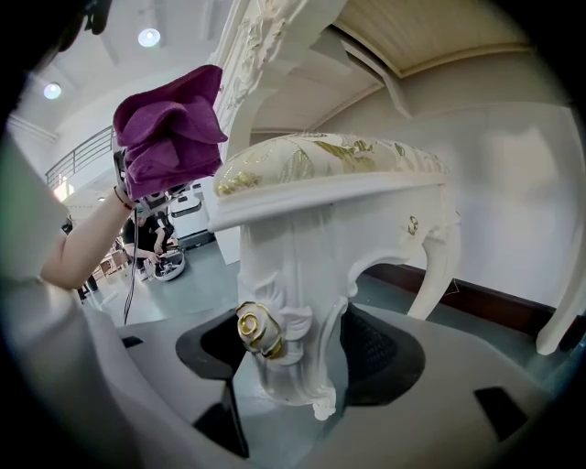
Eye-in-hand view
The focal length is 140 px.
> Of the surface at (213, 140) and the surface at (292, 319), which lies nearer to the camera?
The surface at (292, 319)
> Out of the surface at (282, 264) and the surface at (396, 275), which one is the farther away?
The surface at (396, 275)
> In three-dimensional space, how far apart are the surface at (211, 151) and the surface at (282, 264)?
~141 mm
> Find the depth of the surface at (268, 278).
~67 mm
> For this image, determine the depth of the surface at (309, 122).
~369 mm
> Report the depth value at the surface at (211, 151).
~119 mm
